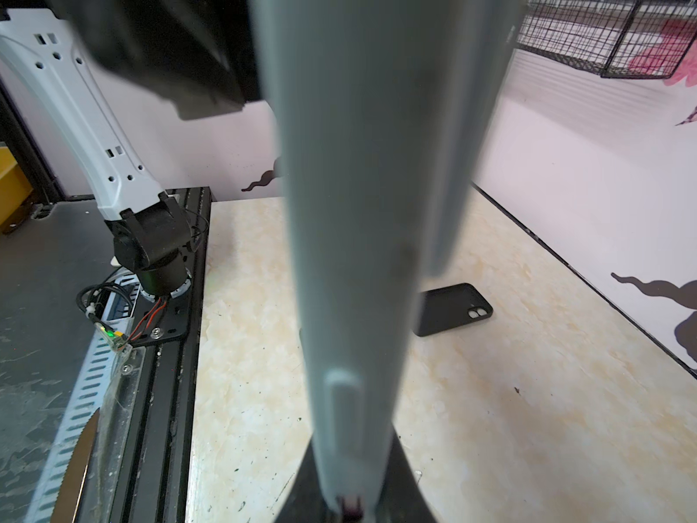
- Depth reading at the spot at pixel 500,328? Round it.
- 48 centimeters
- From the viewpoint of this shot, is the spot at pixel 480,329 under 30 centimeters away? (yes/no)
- no
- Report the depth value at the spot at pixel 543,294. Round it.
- 54 centimeters
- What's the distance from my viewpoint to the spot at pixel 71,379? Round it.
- 36 centimeters
